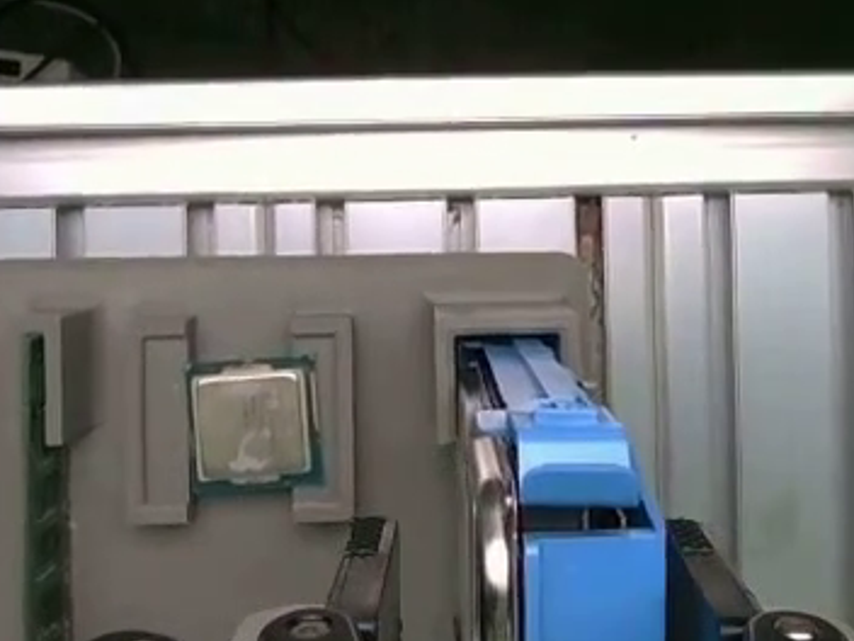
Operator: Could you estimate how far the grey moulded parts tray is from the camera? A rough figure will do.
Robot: ~284 mm
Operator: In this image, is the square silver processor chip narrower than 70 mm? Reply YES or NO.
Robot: YES
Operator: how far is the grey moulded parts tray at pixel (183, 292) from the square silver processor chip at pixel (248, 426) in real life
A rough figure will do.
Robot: ~44 mm
